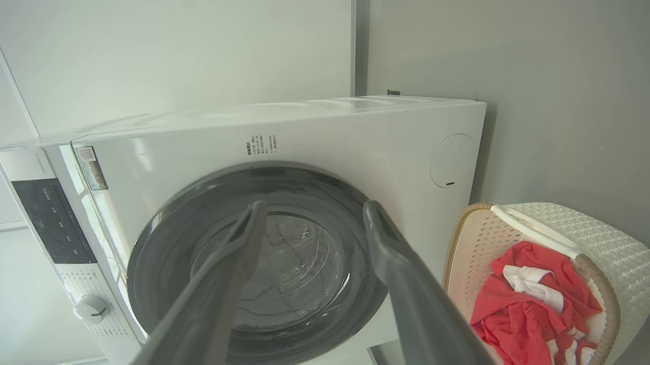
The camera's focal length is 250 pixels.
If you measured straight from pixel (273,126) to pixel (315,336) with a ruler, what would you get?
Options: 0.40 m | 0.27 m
0.40 m
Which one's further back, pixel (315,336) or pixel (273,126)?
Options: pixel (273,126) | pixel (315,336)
pixel (315,336)
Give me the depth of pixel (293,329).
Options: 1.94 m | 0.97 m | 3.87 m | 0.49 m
0.49 m
